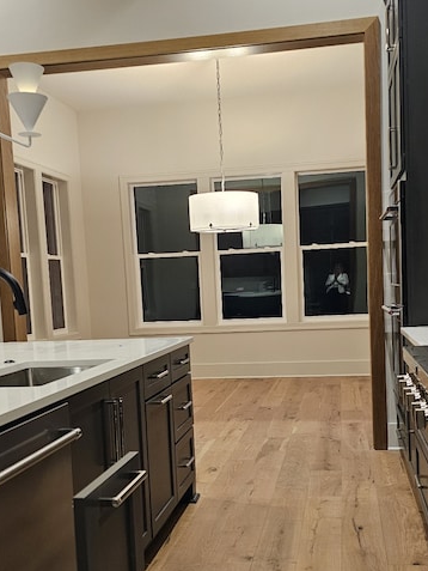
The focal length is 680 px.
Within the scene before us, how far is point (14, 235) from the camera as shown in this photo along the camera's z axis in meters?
4.57

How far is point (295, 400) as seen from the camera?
6306mm

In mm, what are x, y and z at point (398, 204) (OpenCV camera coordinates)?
(946, -412, 3510)

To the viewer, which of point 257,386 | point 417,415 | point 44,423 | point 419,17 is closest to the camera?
point 44,423

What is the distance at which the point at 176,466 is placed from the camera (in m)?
3.15

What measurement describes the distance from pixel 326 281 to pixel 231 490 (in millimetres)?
4549

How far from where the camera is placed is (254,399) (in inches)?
255

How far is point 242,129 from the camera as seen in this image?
25.8ft

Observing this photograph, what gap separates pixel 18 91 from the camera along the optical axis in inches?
125

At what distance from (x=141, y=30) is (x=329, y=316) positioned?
14.4 ft

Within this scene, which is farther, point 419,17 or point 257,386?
point 257,386

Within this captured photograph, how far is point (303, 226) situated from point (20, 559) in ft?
21.8

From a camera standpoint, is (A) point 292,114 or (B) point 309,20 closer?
(B) point 309,20

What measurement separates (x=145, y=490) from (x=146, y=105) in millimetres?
6101

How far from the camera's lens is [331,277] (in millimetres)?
7888

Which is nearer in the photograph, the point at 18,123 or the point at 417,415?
the point at 417,415

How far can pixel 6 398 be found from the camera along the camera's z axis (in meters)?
1.76

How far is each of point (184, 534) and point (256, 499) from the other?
0.56m

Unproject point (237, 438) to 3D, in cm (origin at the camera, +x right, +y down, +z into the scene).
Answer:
(17, 112, 490)

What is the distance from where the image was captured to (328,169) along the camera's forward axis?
7654 millimetres

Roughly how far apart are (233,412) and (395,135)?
294 centimetres

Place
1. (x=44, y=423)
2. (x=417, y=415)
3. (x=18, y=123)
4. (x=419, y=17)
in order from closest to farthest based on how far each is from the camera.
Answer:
(x=44, y=423) → (x=417, y=415) → (x=419, y=17) → (x=18, y=123)

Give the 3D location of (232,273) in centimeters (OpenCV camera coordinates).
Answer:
(22, -13, 810)
